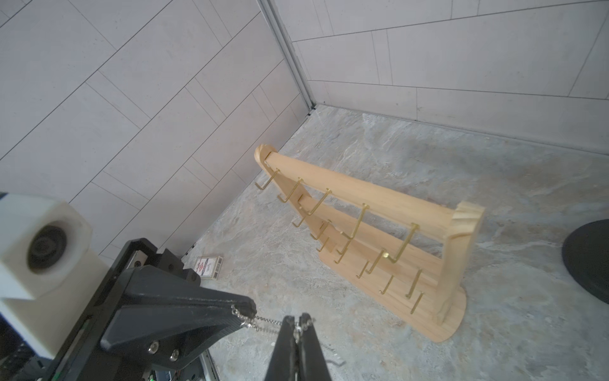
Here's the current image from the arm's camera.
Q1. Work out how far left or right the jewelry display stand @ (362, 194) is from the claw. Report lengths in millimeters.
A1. right: 54

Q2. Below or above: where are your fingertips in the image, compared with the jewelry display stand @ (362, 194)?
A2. below

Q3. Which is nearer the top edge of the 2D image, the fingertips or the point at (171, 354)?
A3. the fingertips

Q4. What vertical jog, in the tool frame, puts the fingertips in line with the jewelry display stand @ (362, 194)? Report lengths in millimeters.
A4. up: 14

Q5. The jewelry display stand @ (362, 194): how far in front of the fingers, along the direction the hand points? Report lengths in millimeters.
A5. 99

